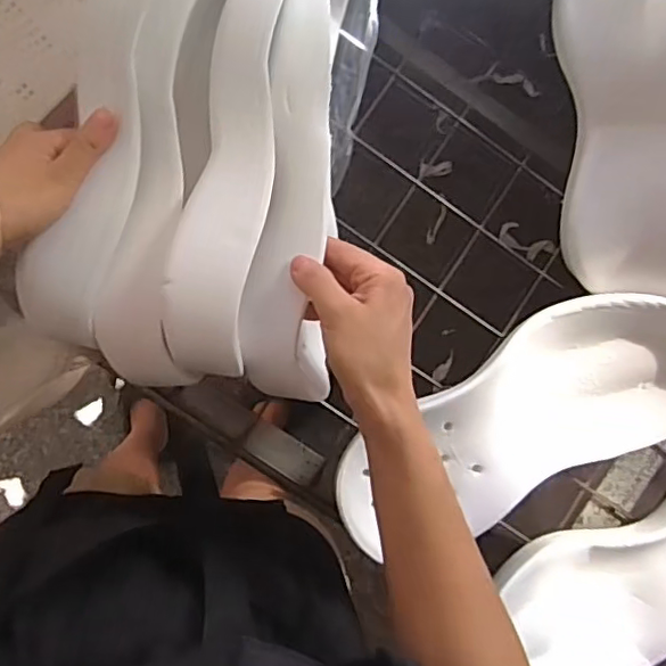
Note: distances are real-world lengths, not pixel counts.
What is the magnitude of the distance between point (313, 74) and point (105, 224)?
0.536 ft

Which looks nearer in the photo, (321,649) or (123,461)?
(321,649)

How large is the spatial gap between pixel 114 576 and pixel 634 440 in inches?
15.54

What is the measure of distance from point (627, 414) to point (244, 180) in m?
0.35

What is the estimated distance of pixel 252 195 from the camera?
0.40m

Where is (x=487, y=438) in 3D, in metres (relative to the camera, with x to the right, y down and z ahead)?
(0.121, 0.081, 0.514)

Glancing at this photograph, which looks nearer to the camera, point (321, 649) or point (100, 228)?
point (100, 228)

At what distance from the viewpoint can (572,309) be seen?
1.609 ft

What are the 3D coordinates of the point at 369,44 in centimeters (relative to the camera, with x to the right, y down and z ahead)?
(2.9, -23.1, 49.5)

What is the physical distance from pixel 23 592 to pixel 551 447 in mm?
387

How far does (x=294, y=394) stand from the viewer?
45.6cm

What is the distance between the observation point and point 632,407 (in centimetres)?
51.4

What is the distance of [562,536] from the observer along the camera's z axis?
0.55 m

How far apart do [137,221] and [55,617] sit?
9.81 inches

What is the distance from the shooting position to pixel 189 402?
520mm

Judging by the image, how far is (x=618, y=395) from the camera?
515mm

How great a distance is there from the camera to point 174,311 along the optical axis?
0.38 metres

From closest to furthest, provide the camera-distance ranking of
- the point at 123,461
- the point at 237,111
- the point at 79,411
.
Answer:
the point at 237,111 < the point at 123,461 < the point at 79,411

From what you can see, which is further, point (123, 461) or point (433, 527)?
point (123, 461)

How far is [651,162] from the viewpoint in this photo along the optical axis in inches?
18.34

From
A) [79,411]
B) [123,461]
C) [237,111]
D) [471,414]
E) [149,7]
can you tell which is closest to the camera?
[149,7]

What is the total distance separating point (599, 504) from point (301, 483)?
25.7 centimetres

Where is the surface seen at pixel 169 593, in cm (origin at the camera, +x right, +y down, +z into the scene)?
(-10.4, 16.4, 42.7)
